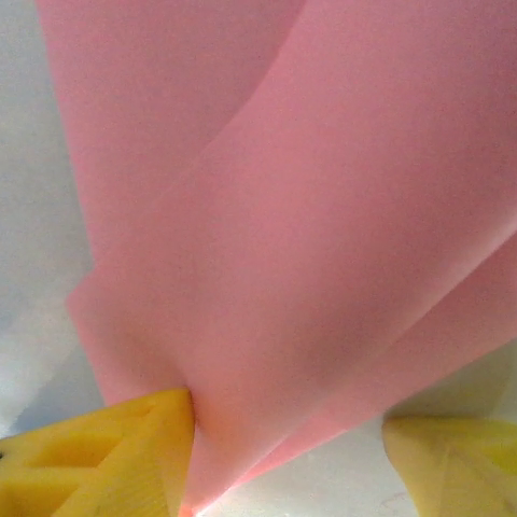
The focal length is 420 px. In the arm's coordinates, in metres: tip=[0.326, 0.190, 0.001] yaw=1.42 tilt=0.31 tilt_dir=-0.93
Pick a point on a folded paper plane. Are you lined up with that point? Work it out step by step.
Folded paper plane: pixel (333, 214)
Going straight down, the gripper lands at: (305, 409)
Gap right in the image: about 0.005 m
Gap up in the image: about 0.055 m
Image right, in the arm's axes = (cos(yaw), sin(yaw)) = (cos(1.42), sin(1.42)) = (0.150, 0.989)
Image up, in the arm's axes = (-sin(yaw), cos(yaw)) = (-0.989, 0.150)
Move = gap right * image right + gap up * image up = 0.005 * (0.150, 0.989) + 0.055 * (-0.989, 0.150) = (-0.054, 0.013) m
Goal = tip + move = (0.326, 0.190) + (-0.054, 0.013) = (0.272, 0.203) m
Distance to move = sqrt((-0.054)^2 + 0.013^2) = 0.056 m
Lined up (within 0.02 m)? 0.056 >= 0.02, so no
